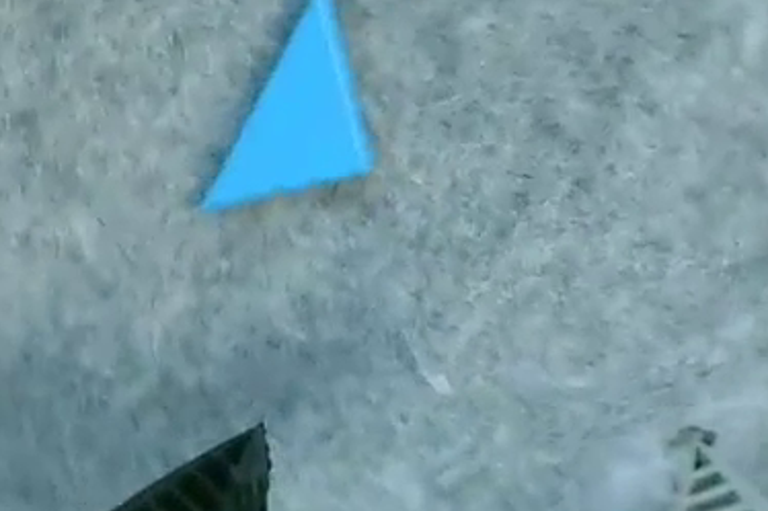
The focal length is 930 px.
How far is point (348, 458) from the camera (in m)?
0.203
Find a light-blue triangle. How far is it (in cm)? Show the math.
Pixel: (304, 136)
Endpoints: (262, 94), (373, 153)
Size in the image = √((373 − 262)² + (153 − 94)²) = 126 px
Physical size ≈ 2.3 cm
Depth = focal length × physical size ÷ size in the image = 930 × 2.3 ÷ 126 = 17.0 cm
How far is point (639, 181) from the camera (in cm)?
16.9
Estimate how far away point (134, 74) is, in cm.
18.4
